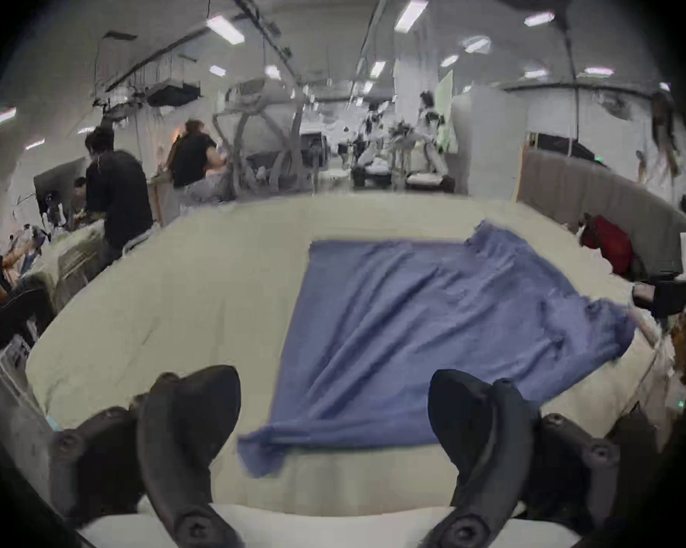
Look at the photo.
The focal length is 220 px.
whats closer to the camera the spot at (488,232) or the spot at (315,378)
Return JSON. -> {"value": "spot at (315,378)"}
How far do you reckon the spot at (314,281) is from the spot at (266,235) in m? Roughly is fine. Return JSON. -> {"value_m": 0.30}
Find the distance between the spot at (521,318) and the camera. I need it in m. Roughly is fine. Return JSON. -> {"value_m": 0.28}
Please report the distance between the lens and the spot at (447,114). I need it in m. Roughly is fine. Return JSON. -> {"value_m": 2.70}
